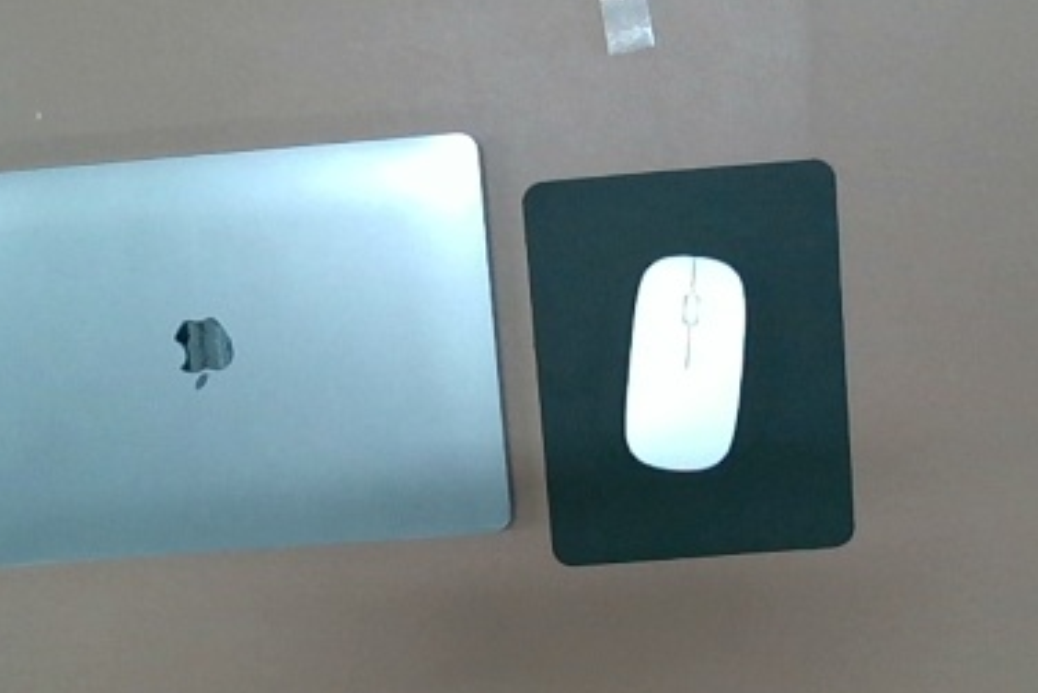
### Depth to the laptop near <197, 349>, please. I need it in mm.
approximately 563 millimetres

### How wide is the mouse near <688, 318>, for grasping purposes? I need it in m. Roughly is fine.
approximately 0.06 metres

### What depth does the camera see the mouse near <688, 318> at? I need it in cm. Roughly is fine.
approximately 55 centimetres

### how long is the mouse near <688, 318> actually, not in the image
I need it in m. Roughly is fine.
approximately 0.11 metres

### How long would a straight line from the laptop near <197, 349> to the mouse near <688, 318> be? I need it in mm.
approximately 258 millimetres

